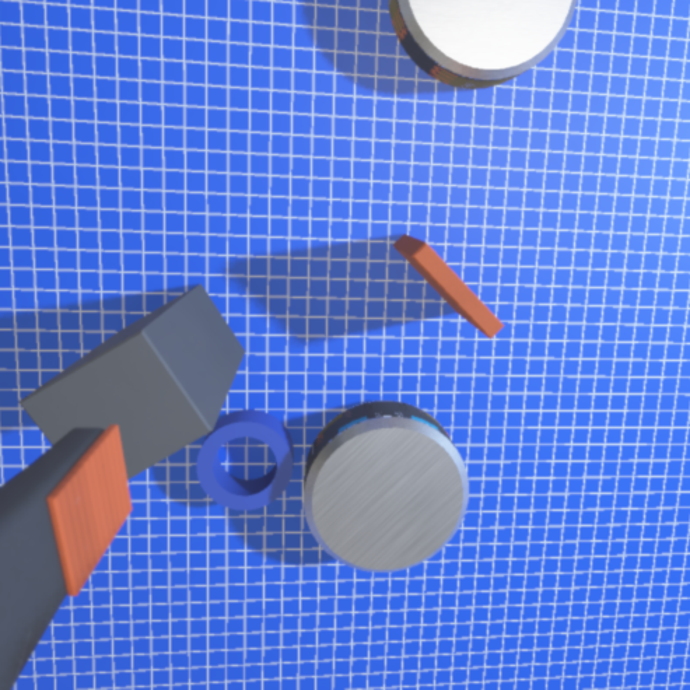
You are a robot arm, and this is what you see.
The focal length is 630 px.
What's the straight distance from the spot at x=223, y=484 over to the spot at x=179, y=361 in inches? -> 4.8 inches.
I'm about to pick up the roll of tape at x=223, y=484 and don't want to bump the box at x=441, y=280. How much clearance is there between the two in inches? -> 4.3 inches.
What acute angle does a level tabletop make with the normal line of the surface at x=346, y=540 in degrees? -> 90°.
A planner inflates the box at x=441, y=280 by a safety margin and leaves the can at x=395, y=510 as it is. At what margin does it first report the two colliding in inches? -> 2.2 inches.
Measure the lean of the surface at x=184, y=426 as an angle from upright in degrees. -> 90°.
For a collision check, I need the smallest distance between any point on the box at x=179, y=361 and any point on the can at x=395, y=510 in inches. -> 2.3 inches.
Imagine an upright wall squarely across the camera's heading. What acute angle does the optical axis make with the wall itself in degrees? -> 14°.
